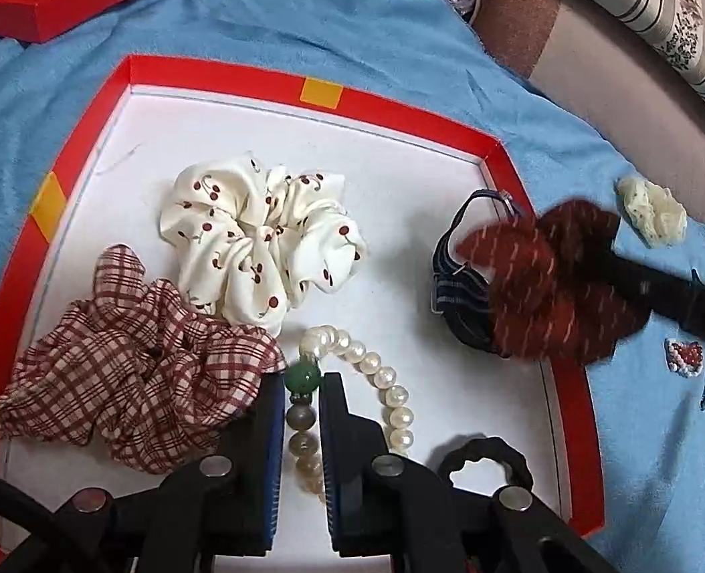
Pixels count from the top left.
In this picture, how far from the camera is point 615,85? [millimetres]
479 millimetres
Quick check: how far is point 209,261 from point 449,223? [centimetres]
15.1 centimetres
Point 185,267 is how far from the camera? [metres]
0.143 metres
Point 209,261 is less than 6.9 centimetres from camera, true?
Nope
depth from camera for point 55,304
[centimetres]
13.3 centimetres
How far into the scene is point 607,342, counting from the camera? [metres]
0.144 metres
